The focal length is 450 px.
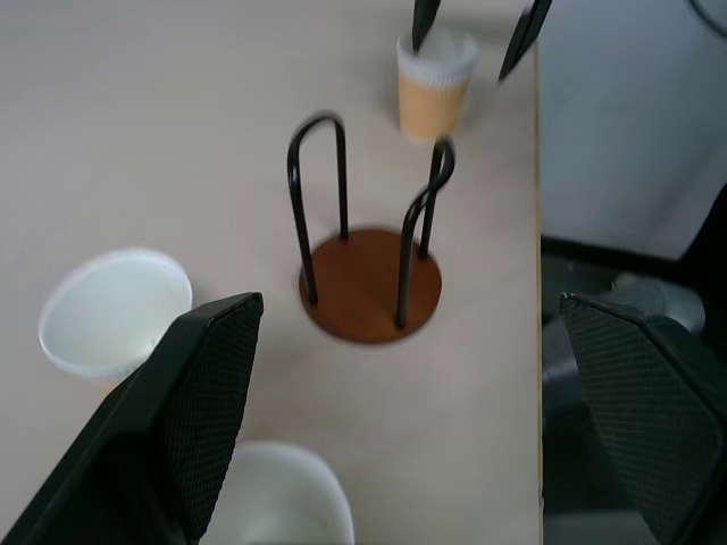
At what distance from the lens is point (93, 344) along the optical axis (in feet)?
0.791

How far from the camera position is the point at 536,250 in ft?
1.171

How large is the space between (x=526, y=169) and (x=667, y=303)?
0.591 feet

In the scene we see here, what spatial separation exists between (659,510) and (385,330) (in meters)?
0.239

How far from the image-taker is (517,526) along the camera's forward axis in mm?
245

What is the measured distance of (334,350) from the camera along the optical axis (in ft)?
1.000

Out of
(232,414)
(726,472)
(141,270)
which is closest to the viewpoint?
(726,472)

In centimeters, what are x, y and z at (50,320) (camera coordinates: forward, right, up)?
(22.1, -15.6, -2.3)

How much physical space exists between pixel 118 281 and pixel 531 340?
0.264 metres

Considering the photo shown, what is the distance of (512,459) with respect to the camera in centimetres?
26.6

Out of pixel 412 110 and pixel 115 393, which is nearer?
pixel 115 393

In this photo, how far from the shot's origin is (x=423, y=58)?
0.405m

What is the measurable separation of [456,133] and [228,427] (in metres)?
0.412

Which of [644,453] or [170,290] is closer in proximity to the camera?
[644,453]

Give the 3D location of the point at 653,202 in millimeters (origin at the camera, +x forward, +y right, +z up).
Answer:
(998, 655, 163)

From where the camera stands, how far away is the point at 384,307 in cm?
31.7

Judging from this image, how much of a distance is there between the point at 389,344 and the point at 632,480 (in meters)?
0.232

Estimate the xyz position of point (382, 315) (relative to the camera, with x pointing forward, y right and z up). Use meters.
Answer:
(0.314, 0.013, -0.028)

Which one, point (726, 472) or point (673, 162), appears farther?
point (673, 162)

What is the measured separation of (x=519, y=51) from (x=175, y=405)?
372 mm

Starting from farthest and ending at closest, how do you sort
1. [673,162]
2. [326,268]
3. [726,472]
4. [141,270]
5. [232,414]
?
[673,162] > [326,268] > [141,270] > [232,414] > [726,472]

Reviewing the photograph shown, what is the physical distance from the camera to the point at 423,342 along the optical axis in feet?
1.012

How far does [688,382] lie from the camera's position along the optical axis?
0.064 metres
